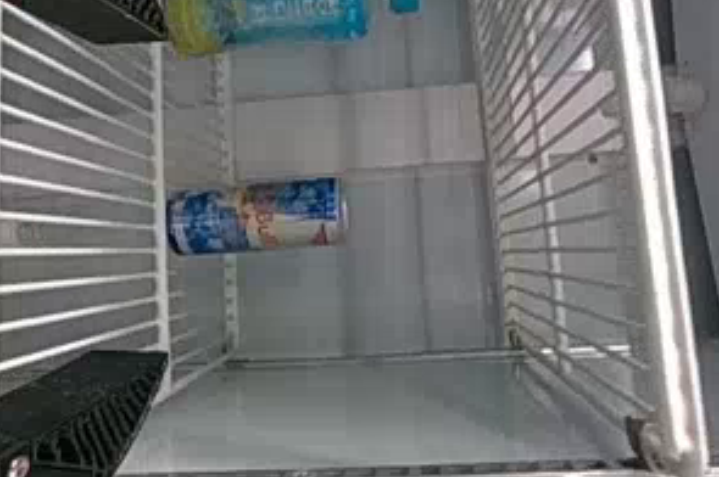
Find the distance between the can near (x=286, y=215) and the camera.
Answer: approx. 38.8 cm
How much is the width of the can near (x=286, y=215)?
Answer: approx. 4.7 cm
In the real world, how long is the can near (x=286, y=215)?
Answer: approx. 13.2 cm
